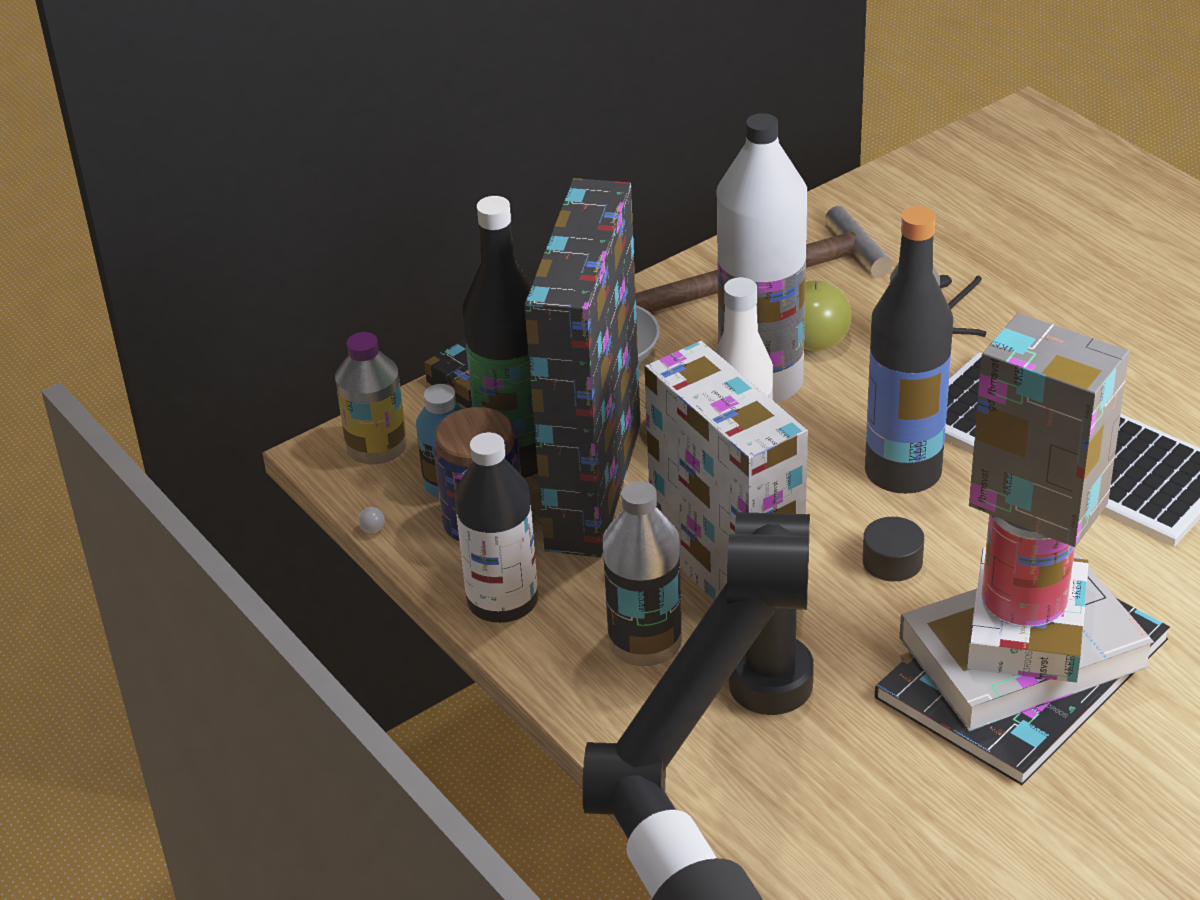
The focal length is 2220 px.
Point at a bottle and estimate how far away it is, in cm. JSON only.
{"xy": [496, 534], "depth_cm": 198.0}
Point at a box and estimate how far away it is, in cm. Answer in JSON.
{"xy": [717, 455], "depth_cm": 193.7}
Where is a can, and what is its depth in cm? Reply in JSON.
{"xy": [1025, 574], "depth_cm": 186.2}
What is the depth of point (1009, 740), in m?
1.893
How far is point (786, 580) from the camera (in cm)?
169.1
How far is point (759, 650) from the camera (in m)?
1.918
